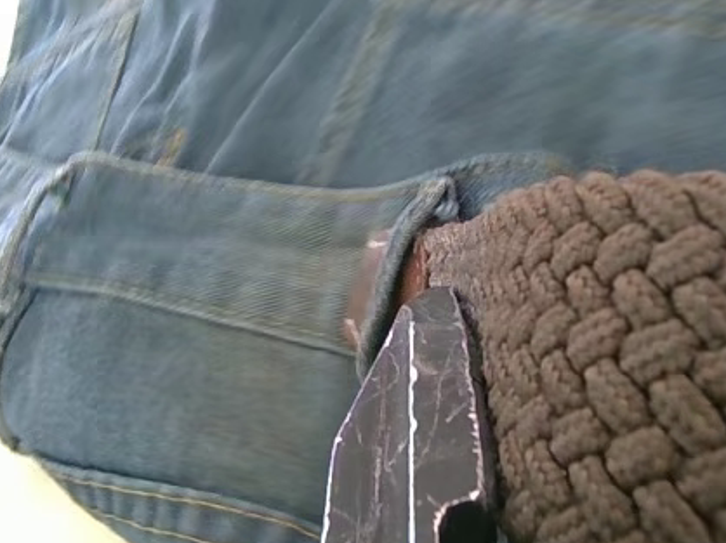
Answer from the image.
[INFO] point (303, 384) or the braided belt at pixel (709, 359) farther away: point (303, 384)
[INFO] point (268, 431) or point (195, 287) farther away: point (195, 287)
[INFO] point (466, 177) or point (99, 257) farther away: point (99, 257)
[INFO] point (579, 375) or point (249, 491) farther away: point (249, 491)
